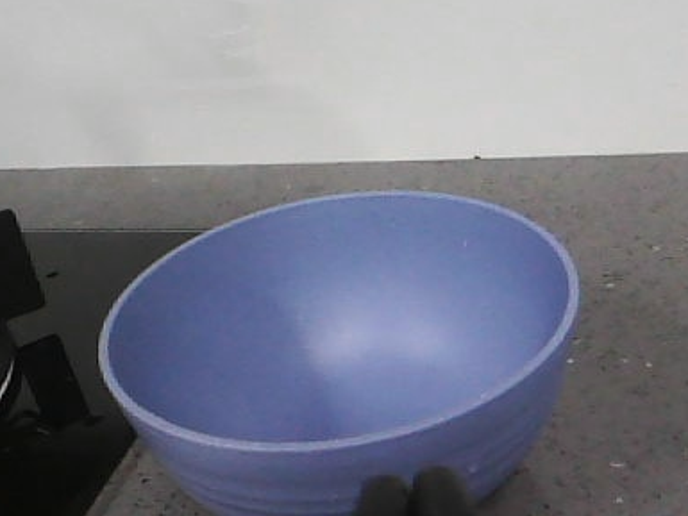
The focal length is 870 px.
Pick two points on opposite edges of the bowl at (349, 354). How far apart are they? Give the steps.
Actual size ≈ 13.1 cm
Edge pixels: (134, 427), (580, 290)
Size in pixels = √((580 - 134)² + (427 - 290)²) = 467 px
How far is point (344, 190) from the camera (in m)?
0.519
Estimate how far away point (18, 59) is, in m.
0.558
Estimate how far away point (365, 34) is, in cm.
51.7
